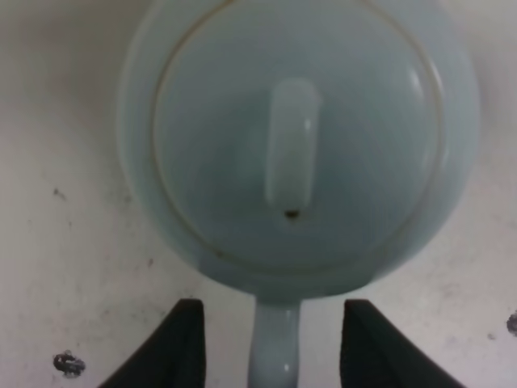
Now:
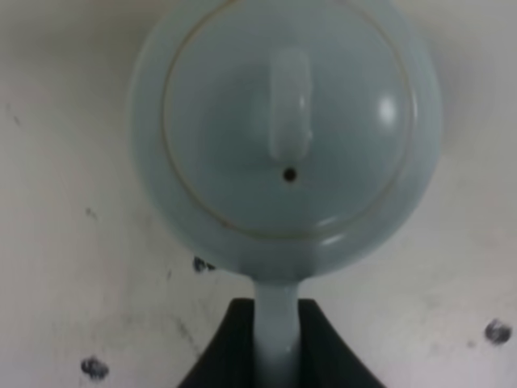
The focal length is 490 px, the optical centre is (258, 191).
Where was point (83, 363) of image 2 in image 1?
[56, 359]
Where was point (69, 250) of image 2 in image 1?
[36, 235]
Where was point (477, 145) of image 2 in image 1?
[504, 111]
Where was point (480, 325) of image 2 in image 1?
[499, 315]
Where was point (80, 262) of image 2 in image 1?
[48, 248]
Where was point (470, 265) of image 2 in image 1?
[491, 249]
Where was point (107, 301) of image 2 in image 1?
[81, 291]
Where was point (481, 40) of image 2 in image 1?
out of view
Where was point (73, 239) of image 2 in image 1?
[40, 222]
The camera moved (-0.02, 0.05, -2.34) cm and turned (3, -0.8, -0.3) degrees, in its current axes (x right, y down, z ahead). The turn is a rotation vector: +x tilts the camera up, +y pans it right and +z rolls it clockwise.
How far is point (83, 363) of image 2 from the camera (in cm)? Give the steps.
Same point in image 1: (56, 359)
Lens distortion: small
Corrected for the turn = (56, 359) rotated by (-3, 0.8, 0.3) degrees = (59, 386)
Parallax in x = 59 - 83 = -24 px
Pixels from centre = 59 - 258 = -199 px
Depth = (focal length * move right - pixels from centre * move ahead) / parallax = (490 * (-0.02) - (-199) * (-2.34)) / (-24) = (-9.8 - 465.66) / (-24) = -475.46 / (-24) = 19.8 cm
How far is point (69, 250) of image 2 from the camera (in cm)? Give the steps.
Same point in image 1: (36, 235)
Lens distortion: small
Corrected for the turn = (36, 235) rotated by (-3, 0.8, 0.3) degrees = (43, 260)
Parallax in x = 43 - 69 = -26 px
Pixels from centre = 43 - 258 = -215 px
Depth = (focal length * move right - pixels from centre * move ahead) / parallax = (490 * (-0.02) - (-215) * (-2.34)) / (-26) = (-9.8 - 503.1) / (-26) = -512.9 / (-26) = 19.7 cm
